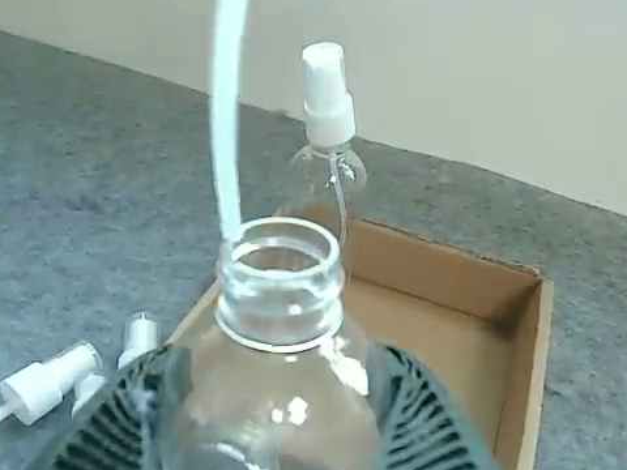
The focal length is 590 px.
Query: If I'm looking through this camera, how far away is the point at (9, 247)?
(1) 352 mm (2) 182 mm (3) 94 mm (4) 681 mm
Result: (1) 352 mm
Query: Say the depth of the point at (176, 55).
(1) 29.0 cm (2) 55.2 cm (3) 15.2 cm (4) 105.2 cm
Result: (2) 55.2 cm
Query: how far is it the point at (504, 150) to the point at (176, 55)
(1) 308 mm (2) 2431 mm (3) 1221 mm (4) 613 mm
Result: (1) 308 mm
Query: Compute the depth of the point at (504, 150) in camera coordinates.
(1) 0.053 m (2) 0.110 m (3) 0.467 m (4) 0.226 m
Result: (3) 0.467 m
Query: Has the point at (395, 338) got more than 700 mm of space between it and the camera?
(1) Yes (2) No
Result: (2) No
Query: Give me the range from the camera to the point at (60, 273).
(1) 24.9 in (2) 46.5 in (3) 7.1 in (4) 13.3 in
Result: (4) 13.3 in
